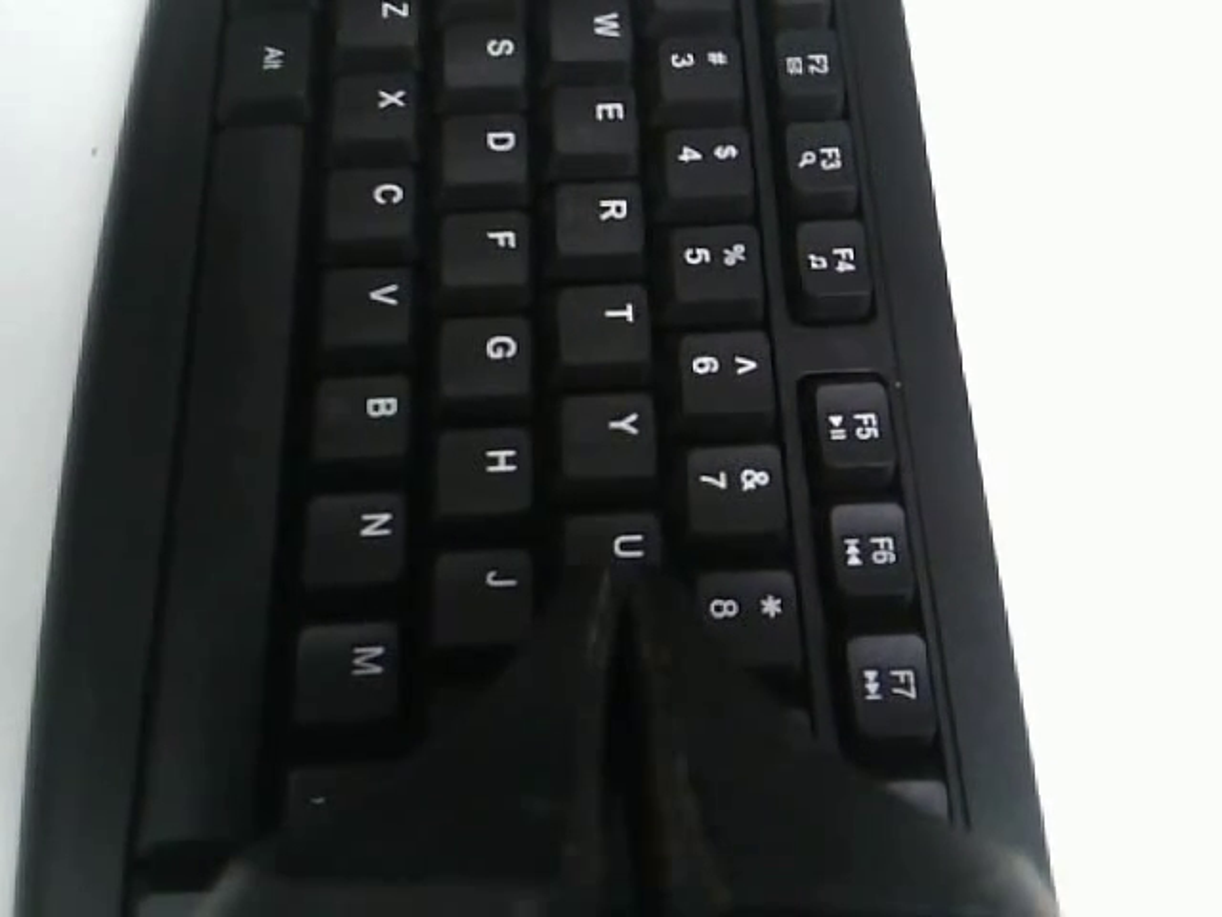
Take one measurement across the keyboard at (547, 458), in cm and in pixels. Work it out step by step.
Physical span ~ 14.3 cm
Edges: (69, 458), (974, 458)
Span in the image = 974 - 69 = 905 px
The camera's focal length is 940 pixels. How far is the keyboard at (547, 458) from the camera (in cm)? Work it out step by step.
Depth = focal length * physical span / span in the image = 940 * 14.3 / 905 = 14.9 cm
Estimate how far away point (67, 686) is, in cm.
13.9
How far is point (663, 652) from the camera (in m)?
0.091
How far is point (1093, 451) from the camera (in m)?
0.167
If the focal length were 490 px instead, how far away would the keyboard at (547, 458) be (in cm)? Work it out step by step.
Depth = focal length * physical span / span in the image = 490 * 14.3 / 905 = 7.7 cm
